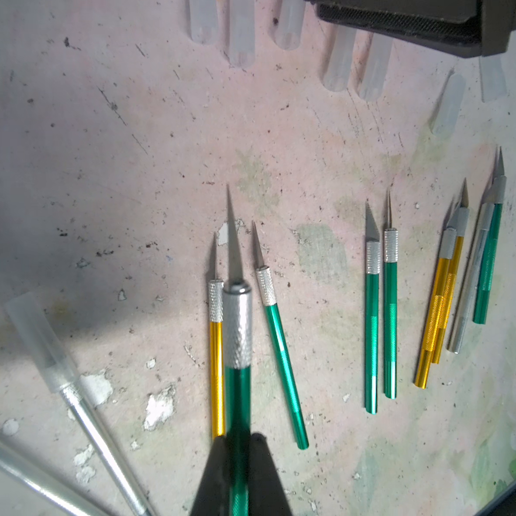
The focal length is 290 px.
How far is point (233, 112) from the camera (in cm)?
14.7
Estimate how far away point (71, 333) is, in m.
0.131
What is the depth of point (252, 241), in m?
0.159
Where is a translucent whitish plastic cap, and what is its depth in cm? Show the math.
Pixel: (25, 313)
Edge pixels: (17, 297), (66, 385)
Apparent size = √((66 − 17)² + (385 − 297)²) = 101 px
Real size ≈ 3.9 cm
Distance = focal length × real size / apparent size = 290 × 3.9 / 101 = 11.2 cm
